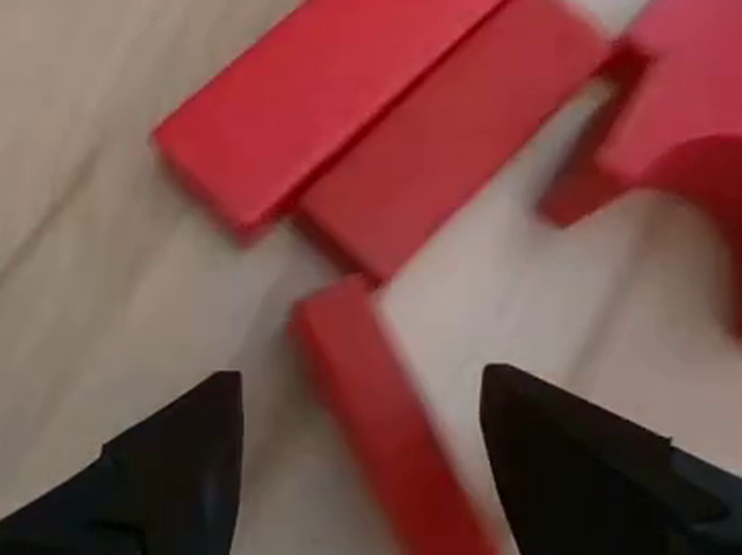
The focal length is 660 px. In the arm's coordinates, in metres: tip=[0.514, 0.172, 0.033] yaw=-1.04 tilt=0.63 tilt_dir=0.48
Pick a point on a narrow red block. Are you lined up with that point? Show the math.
Narrow red block: at (400, 449)
Going straight down, the gripper lands at: (356, 400)
Gap right in the image: about 0.007 m
Gap up in the image: about -0.008 m
Image right, in the arm's axes = (cos(yaw), sin(yaw)) = (cos(-1.04), sin(-1.04)) = (0.506, -0.862)
Image up, in the arm's axes = (-sin(yaw), cos(yaw)) = (0.862, 0.506)
Move = gap right * image right + gap up * image up = 0.007 * (0.506, -0.862) + (-0.008) * (0.862, 0.506) = (-0.003, -0.010) m
Goal = tip + move = (0.514, 0.172) + (-0.003, -0.010) = (0.511, 0.162) m
Distance to move = sqrt((-0.003)^2 + (-0.010)^2) = 0.010 m
Lined up (within 0.02 m)? 0.010 < 0.02, so yes
